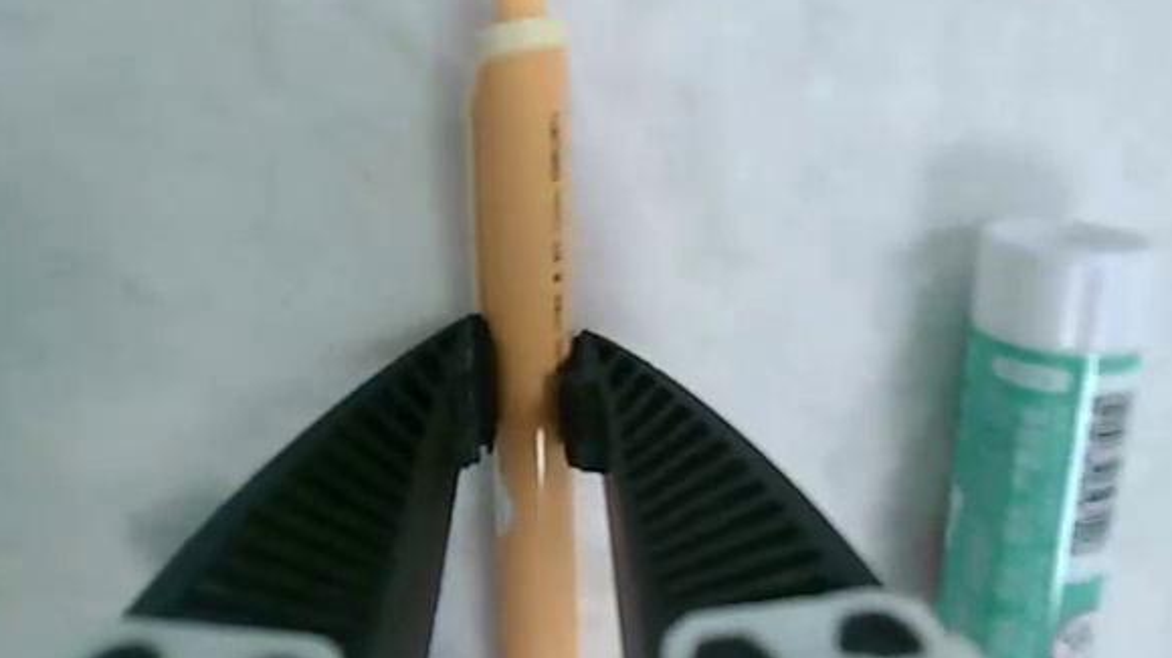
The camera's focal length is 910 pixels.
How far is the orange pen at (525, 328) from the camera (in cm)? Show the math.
Actual size ≈ 1.0 cm
Endpoints: (491, 329), (565, 327)
Size in the image = √((565 - 491)² + (329 - 327)²) = 74 px
Depth = focal length × actual size / size in the image = 910 × 1.0 / 74 = 12.3 cm
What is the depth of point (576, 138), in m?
0.121
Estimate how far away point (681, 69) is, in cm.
11.7
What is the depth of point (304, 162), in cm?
11.9
